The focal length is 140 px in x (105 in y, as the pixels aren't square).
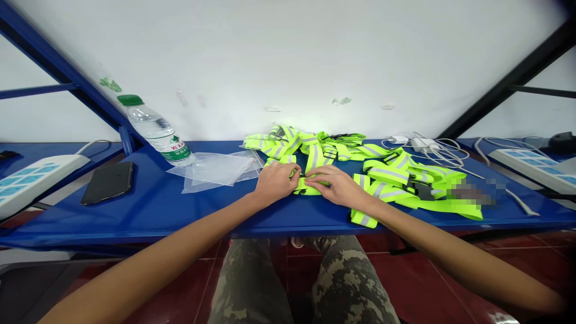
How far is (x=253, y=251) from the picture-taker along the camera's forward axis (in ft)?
1.421

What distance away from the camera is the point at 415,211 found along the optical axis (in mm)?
299

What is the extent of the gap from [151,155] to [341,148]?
72.6cm

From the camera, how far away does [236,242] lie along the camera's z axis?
46.7 cm

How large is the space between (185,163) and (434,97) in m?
0.855

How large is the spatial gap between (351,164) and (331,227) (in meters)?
0.248

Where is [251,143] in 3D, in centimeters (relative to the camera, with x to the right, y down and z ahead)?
(-11.1, -7.6, 43.6)

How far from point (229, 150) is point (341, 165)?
41.1 centimetres

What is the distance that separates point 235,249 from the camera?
0.442 metres

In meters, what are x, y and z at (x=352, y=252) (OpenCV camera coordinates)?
(0.194, 0.358, 0.424)

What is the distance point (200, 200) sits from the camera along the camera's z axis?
63.1 cm

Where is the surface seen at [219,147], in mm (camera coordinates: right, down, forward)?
(-259, -75, 540)

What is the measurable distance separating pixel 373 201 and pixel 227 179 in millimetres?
307

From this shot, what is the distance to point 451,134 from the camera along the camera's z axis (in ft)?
1.768

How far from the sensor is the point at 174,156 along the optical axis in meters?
0.370

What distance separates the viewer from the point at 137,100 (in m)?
0.274

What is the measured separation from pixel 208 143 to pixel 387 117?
67.2cm

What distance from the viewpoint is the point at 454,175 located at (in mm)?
335
